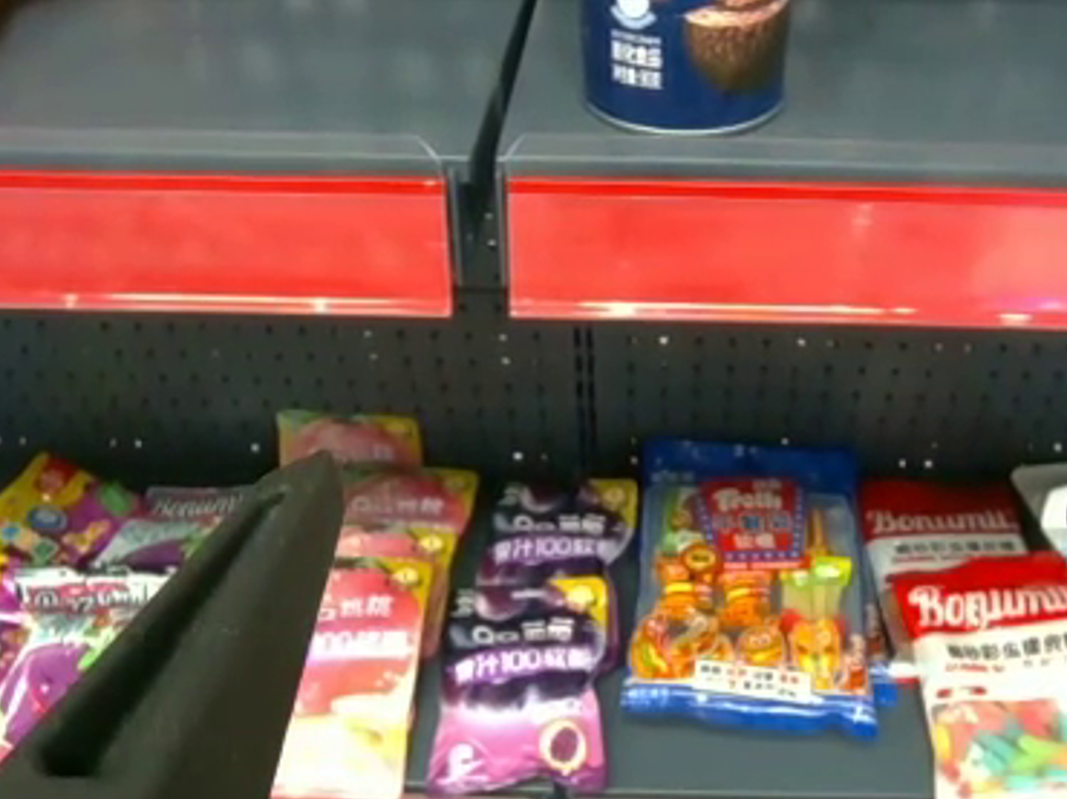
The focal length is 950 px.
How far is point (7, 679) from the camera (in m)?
0.576
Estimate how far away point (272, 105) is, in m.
0.303
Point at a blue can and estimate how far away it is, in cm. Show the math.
Pixel: (684, 53)
Opposite edges: (586, 66), (782, 66)
Size in pixels = 782 - 586 = 196 px
True size ~ 5.9 cm
Distance = focal length * true size / size in pixels = 950 * 5.9 / 196 = 28.6 cm
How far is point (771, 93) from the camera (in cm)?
28.9
